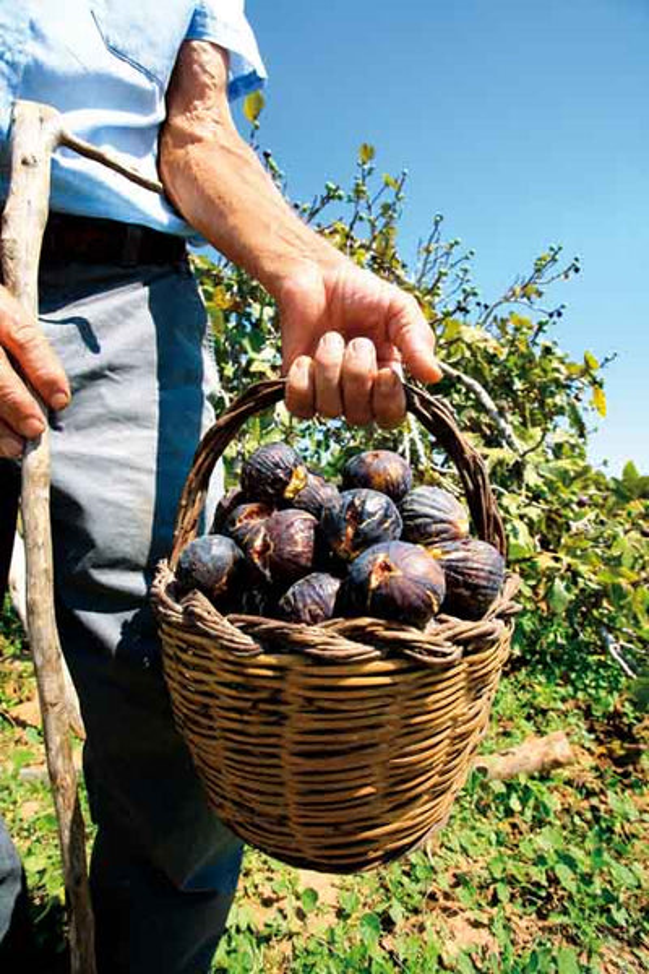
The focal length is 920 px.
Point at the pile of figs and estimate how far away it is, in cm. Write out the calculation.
Pixel: (341, 544)
Opposite edges: (192, 541), (503, 560)
Apparent size = sqrt((503 - 192)^2 + (560 - 541)^2) = 312 px
Physical size ≈ 19.6 cm
Distance from the camera = focal length * physical size / apparent size = 920 * 19.6 / 312 = 57.8 cm
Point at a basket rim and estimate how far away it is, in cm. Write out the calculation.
Pixel: (333, 632)
Opposite edges: (158, 619), (511, 625)
Apparent size = sqrt((511 - 158)^2 + (625 - 619)^2) = 353 px
Physical size ≈ 19.2 cm
Distance from the camera = focal length * physical size / apparent size = 920 * 19.2 / 353 = 50.0 cm
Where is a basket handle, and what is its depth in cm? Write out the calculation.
Pixel: (273, 395)
Opposite edges: (195, 460), (484, 466)
Apparent size = sqrt((484 - 195)^2 + (466 - 460)^2) = 289 px
Physical size ≈ 19.8 cm
Distance from the camera = focal length * physical size / apparent size = 920 * 19.8 / 289 = 63.0 cm
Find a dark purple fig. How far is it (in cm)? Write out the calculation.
Pixel: (393, 585)
Opposite edges: (341, 588), (443, 583)
Apparent size = sqrt((443 - 341)^2 + (588 - 583)^2) = 102 px
Physical size ≈ 5.8 cm
Distance from the camera = focal length * physical size / apparent size = 920 * 5.8 / 102 = 52.3 cm
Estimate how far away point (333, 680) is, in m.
0.49
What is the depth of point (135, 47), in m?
0.69
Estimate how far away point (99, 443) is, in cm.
67.8
